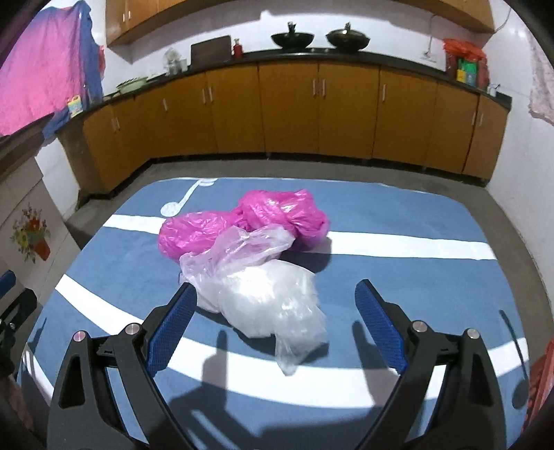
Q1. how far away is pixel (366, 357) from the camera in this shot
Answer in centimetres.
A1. Approximately 11.8 cm

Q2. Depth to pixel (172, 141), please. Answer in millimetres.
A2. Approximately 1522 mm

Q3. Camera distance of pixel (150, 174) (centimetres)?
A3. Approximately 158.6 cm

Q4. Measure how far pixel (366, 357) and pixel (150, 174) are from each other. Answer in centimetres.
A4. Approximately 194.3 cm

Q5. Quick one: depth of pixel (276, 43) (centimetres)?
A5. Approximately 109.7 cm

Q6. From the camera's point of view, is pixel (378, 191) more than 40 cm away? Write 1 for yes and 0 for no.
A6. 0

